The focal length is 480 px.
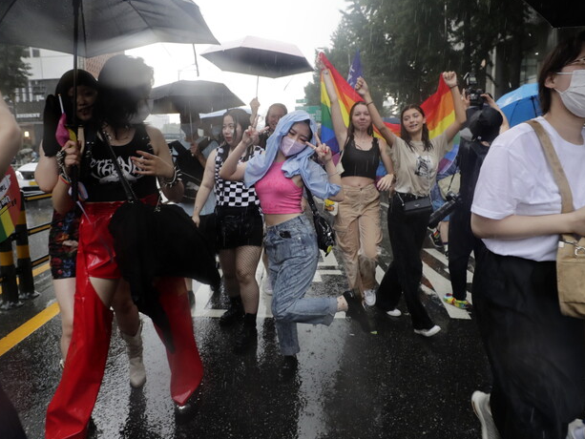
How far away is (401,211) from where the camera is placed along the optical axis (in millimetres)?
4530

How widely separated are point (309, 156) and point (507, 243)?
1948mm

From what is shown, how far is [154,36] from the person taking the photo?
364 centimetres

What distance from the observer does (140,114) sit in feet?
9.46

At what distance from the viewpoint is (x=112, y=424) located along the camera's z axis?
3006 mm

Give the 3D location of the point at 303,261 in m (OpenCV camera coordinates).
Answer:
(0.08, 0.32, 3.63)

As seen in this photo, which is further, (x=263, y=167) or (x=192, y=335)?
(x=263, y=167)

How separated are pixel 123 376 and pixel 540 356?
9.46 feet

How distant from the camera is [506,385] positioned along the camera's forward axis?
2.17m

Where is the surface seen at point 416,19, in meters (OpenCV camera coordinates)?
(3.65, -5.90, 14.21)

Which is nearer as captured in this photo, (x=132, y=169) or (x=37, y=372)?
(x=132, y=169)

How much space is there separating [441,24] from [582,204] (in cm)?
1408

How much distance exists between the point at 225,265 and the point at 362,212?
57.4 inches

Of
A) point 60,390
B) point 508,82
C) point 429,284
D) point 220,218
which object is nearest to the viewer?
point 60,390

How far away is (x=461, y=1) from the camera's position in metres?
12.8

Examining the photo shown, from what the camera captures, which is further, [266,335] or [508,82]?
[508,82]

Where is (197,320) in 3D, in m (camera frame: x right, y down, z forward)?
(-0.97, 1.02, 4.87)

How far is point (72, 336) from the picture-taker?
278cm

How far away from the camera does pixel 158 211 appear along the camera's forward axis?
277 cm

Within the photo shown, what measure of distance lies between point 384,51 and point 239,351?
16.1 meters

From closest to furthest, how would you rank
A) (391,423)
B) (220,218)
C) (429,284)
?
(391,423) → (220,218) → (429,284)

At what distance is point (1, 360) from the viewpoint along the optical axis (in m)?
3.83

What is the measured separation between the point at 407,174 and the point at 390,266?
0.93 metres
